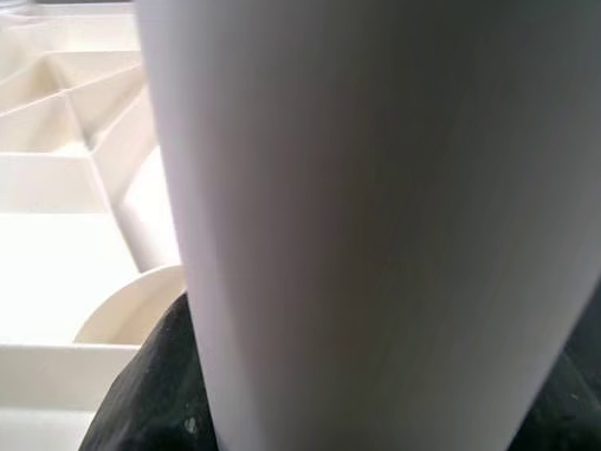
<question>From the camera, how far is the leg near 387,229 in cm?</question>
<answer>Measured from the camera, the leg near 387,229 is 4.8 centimeters away.</answer>
<question>Which lies at the greater depth: point 26,322 or point 53,227?</question>
<answer>For point 26,322 versus point 53,227, the deeper object is point 53,227.</answer>
<question>Estimate the distance from the camera to point 471,328. Answer in cm.</question>
<answer>The distance from the camera to point 471,328 comes out to 5.3 centimeters.</answer>
